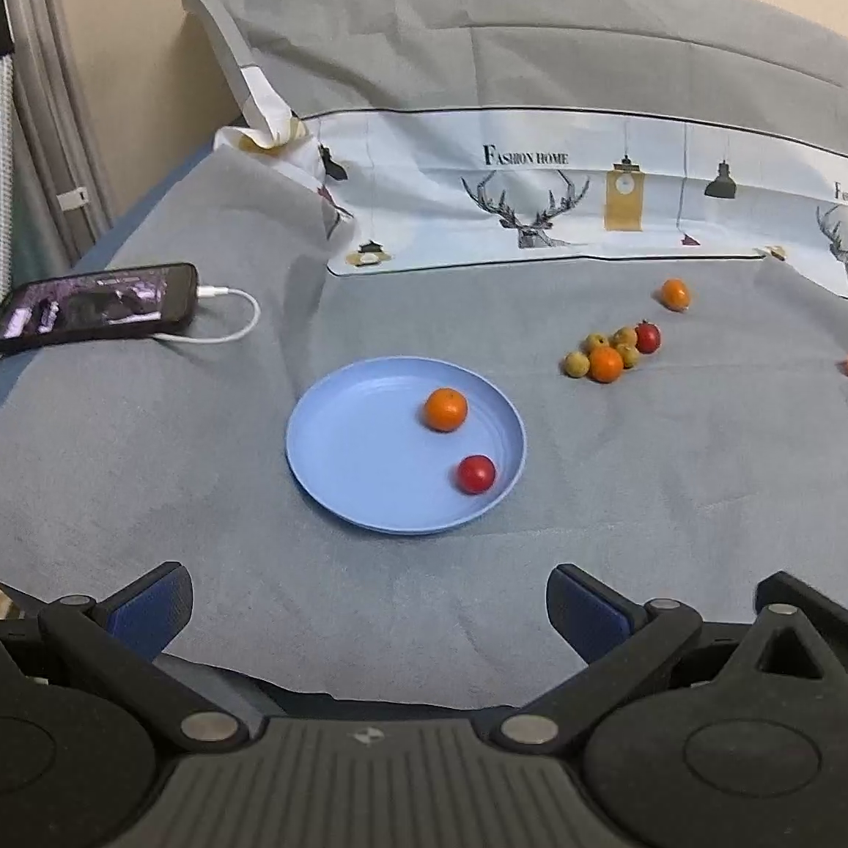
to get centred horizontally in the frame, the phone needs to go right.
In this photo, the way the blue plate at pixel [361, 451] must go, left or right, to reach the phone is left.
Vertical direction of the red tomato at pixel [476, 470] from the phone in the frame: down
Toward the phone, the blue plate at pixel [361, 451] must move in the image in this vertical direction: up.
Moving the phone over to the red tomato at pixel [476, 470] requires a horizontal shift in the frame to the right.
